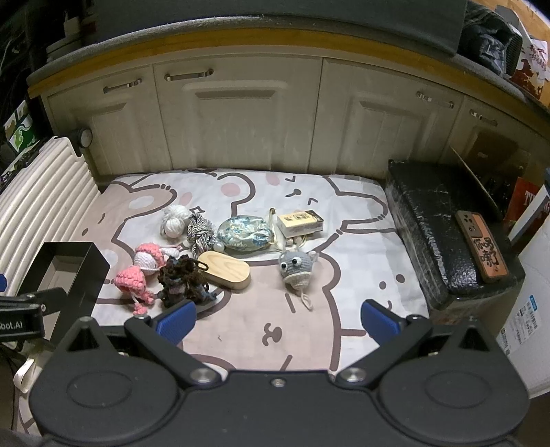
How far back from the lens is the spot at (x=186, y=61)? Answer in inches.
15.6 inches from the camera.

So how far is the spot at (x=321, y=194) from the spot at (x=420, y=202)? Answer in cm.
Close to 22.1 centimetres.

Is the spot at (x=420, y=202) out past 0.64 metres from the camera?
No

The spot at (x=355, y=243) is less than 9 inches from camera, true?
No

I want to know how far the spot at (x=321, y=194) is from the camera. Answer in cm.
That's 56.7 centimetres.

